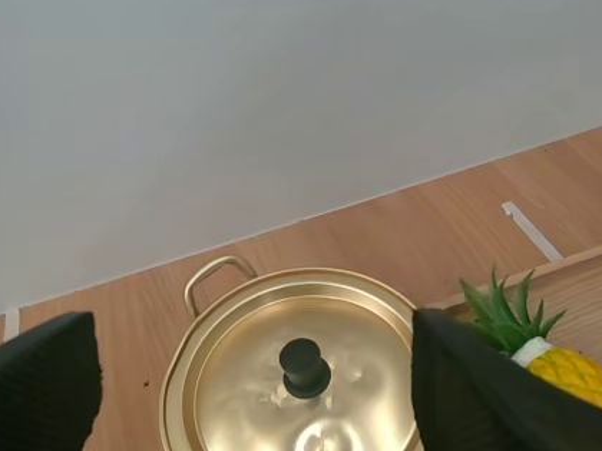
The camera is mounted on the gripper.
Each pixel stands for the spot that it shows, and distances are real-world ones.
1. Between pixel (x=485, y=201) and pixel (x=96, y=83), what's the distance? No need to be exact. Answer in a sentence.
Pixel (x=485, y=201) and pixel (x=96, y=83) sit about 0.34m from each other.
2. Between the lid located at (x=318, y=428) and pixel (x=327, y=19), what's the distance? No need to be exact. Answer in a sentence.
The lid located at (x=318, y=428) and pixel (x=327, y=19) sit about 0.28m from each other.
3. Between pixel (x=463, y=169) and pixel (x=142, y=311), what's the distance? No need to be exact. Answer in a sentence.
Pixel (x=463, y=169) and pixel (x=142, y=311) sit about 0.32m from each other.
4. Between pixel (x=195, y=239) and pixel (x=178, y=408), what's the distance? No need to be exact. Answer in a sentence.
Pixel (x=195, y=239) and pixel (x=178, y=408) sit about 0.24m from each other.
